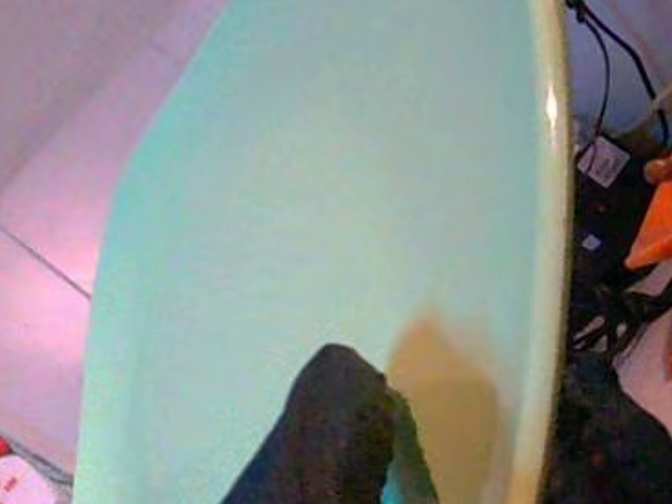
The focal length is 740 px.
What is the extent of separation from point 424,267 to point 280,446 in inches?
1.81

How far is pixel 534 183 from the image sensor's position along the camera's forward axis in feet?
0.26

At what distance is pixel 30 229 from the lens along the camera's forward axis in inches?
32.24

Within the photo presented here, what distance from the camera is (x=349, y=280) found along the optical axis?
5.37 inches

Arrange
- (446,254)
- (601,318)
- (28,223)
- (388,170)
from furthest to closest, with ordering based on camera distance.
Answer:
(28,223) → (601,318) → (388,170) → (446,254)

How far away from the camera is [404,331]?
4.50 inches

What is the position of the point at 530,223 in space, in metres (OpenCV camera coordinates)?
(0.022, -0.003, 0.080)

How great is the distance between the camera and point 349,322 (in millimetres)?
133

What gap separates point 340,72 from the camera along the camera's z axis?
151mm

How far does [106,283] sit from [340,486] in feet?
0.71

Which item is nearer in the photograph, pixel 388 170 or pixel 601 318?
pixel 388 170

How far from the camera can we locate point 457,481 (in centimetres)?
9.0

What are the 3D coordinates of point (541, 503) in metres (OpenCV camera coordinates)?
(0.021, 0.026, 0.072)

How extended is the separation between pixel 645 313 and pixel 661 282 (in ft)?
0.17

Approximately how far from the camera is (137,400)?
0.23 m

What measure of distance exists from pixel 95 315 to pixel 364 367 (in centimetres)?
20.2

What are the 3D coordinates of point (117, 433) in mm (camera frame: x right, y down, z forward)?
(-68, 57, 235)

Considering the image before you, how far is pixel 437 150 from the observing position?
11.4 centimetres

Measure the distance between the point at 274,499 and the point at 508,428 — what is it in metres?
0.03

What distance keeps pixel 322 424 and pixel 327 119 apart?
8.8cm

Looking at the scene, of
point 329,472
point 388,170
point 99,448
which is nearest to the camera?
point 329,472

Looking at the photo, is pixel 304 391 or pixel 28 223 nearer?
pixel 304 391

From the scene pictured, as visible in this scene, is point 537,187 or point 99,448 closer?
point 537,187
